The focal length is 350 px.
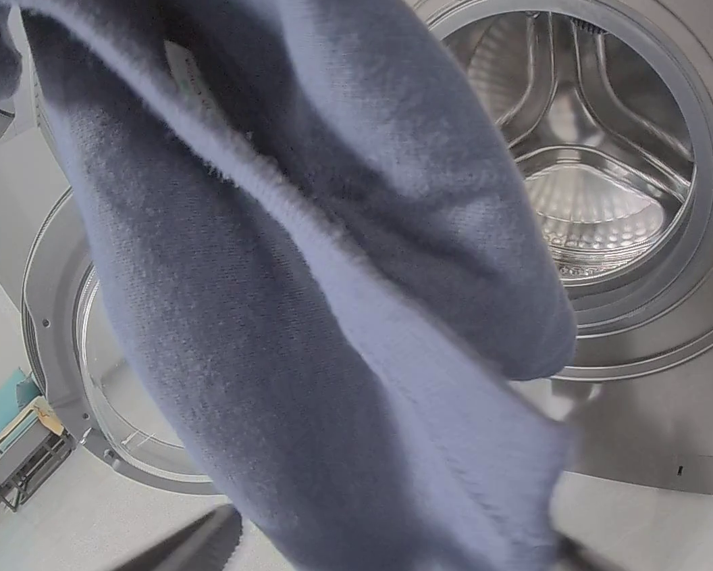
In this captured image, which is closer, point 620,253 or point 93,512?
point 620,253

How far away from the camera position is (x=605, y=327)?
303mm

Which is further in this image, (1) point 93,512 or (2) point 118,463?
(1) point 93,512

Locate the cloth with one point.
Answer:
(290, 253)

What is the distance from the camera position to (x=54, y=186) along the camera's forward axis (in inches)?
12.10

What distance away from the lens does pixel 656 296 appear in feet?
0.828

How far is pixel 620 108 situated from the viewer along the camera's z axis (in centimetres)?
39.5

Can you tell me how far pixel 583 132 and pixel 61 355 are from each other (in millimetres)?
756

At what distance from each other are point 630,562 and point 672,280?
0.374 meters

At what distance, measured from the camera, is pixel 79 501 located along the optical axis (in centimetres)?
125.3

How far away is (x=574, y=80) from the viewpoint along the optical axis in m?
0.412

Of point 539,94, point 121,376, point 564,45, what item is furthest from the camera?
point 539,94

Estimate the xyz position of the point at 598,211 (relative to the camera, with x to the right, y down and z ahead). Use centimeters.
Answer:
(38.7, -12.8, 49.5)

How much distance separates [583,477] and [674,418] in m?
0.215

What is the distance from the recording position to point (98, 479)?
133.4 centimetres

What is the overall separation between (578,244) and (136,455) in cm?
66.6

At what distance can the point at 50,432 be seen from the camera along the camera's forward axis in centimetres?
183.2

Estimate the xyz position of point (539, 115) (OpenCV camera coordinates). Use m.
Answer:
(0.278, -0.266, 0.479)
